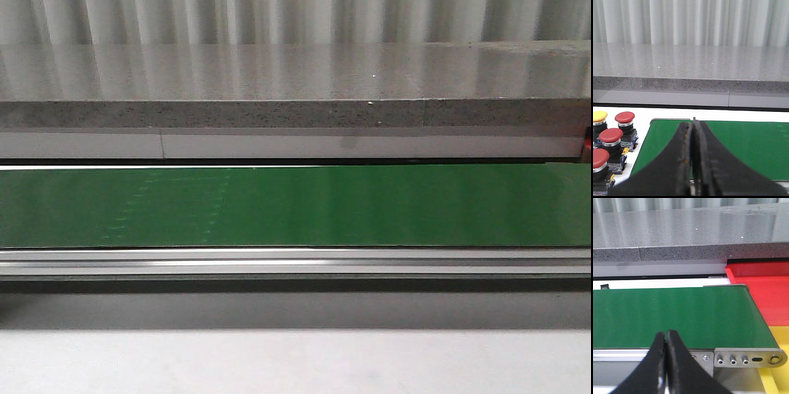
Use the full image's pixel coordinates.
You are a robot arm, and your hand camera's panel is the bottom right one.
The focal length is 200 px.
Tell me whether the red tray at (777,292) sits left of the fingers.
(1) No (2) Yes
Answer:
1
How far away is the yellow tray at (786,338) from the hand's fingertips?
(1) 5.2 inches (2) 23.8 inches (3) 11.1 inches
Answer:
3
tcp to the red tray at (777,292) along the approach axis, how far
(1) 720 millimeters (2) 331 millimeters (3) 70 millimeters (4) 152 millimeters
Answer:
2
